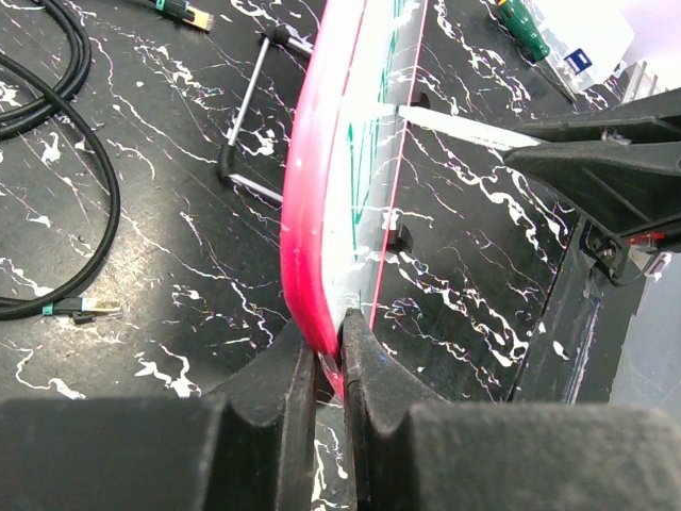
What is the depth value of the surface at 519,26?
559 millimeters
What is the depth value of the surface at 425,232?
430 millimeters
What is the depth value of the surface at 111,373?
283 millimeters
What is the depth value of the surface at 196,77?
356 millimeters
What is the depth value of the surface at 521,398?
437 millimeters
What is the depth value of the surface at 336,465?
336 millimeters
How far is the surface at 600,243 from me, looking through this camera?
542 millimeters
